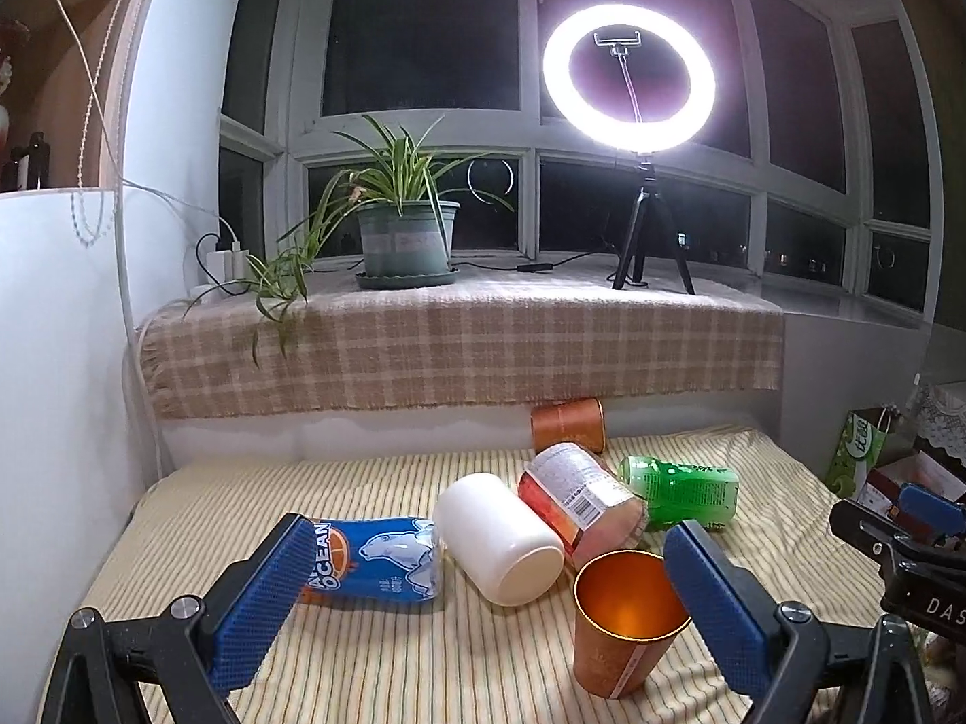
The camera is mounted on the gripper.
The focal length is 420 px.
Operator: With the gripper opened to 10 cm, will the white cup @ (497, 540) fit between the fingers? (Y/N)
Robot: Y.
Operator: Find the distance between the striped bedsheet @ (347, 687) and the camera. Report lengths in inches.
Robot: 8.7 in.
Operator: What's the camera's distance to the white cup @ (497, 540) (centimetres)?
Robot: 28.2 cm.
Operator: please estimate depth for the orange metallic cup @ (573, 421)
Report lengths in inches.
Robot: 19.2 in.
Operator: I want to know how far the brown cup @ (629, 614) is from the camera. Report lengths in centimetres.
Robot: 23.8 cm.
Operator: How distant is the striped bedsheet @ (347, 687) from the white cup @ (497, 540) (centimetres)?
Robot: 15.1 cm.
